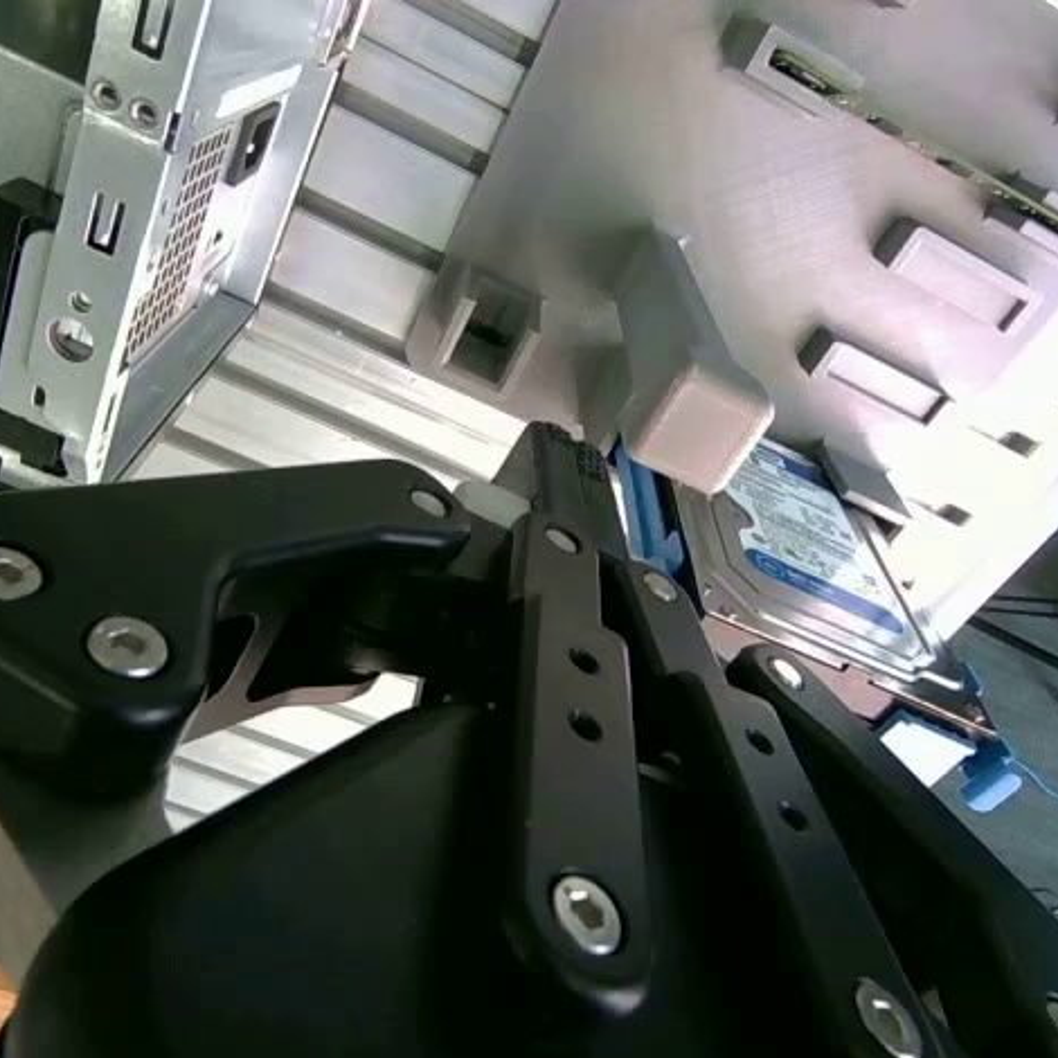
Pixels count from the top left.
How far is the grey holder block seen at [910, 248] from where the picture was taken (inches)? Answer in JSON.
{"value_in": 12.3}

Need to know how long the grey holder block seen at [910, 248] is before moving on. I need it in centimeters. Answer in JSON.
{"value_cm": 6.3}

